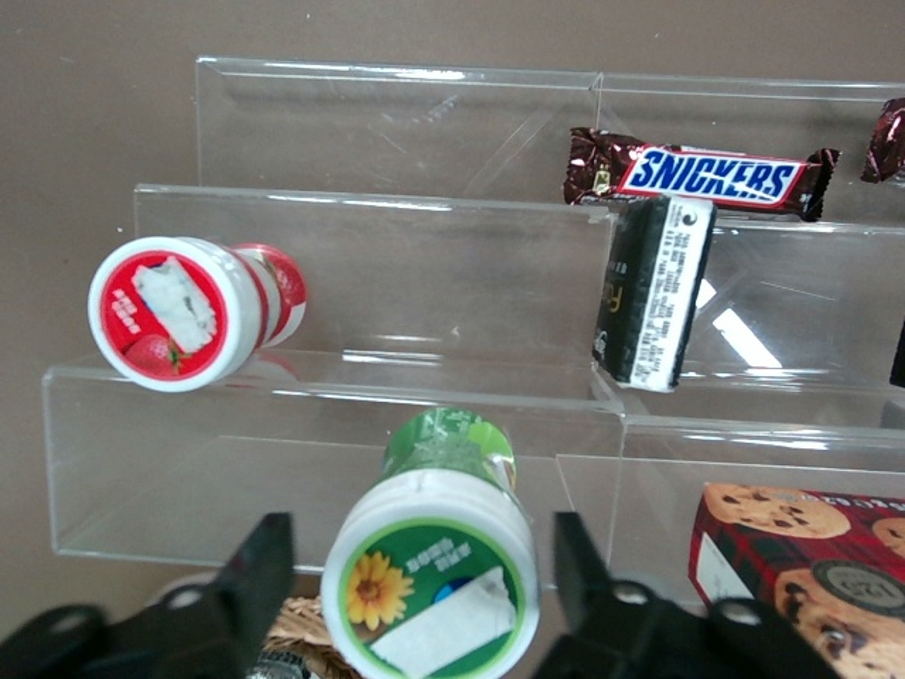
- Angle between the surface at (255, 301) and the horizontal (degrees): 88 degrees
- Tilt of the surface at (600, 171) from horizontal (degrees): 19 degrees
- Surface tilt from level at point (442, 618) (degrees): 3 degrees
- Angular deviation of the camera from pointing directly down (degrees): 9 degrees
